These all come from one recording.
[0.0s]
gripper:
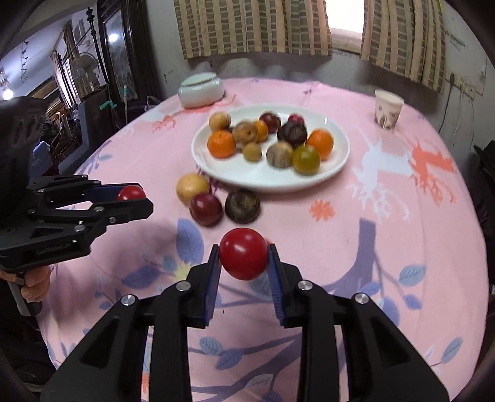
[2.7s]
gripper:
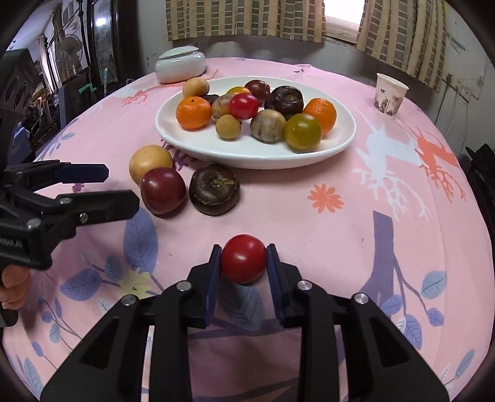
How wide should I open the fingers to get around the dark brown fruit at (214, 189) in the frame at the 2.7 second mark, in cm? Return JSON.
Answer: {"answer_cm": 4.1}
